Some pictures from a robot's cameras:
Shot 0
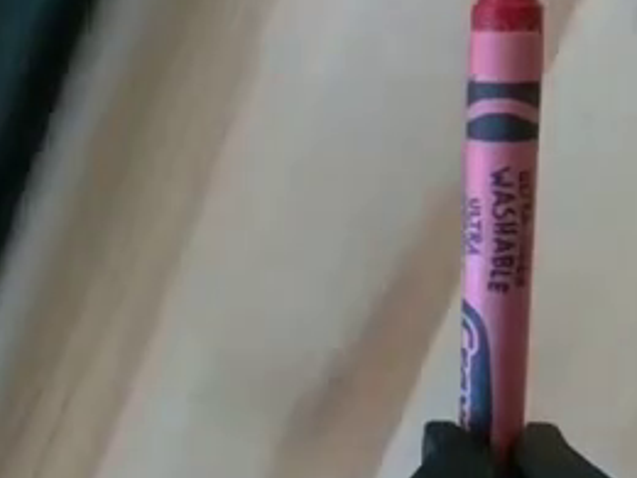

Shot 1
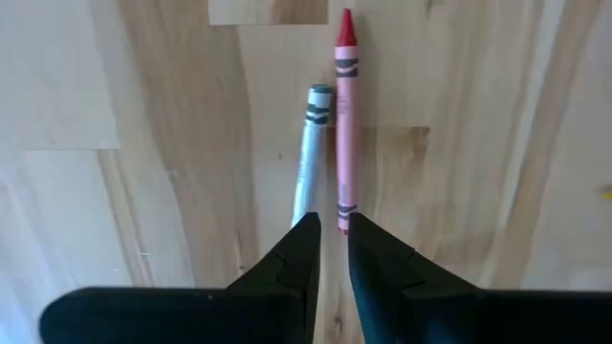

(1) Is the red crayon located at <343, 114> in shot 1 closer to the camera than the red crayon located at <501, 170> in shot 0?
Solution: no
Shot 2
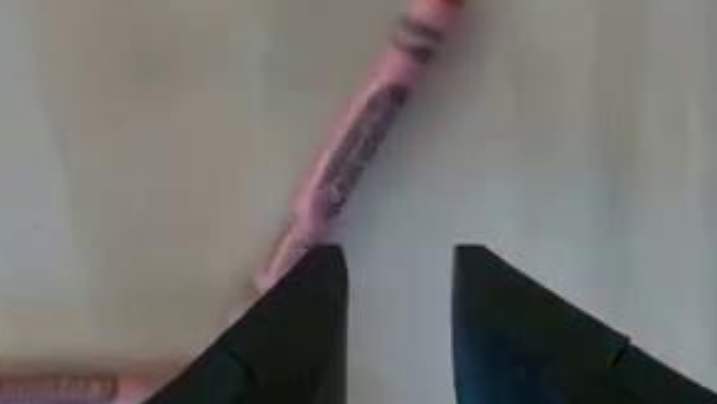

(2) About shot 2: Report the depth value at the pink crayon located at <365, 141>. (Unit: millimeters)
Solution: 156 millimeters
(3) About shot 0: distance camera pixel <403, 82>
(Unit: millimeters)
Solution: 173 millimeters
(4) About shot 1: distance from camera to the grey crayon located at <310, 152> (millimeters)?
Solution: 128 millimeters
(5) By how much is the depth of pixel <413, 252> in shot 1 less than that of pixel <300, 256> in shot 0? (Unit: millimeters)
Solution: 100 millimeters
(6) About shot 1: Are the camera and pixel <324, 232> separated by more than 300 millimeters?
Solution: no
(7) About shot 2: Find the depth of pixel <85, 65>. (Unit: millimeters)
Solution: 154 millimeters
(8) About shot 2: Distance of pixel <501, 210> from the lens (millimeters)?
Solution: 159 millimeters
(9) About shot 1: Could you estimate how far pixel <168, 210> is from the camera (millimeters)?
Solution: 143 millimeters
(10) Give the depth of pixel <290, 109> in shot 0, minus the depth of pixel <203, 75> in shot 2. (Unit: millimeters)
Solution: 25 millimeters
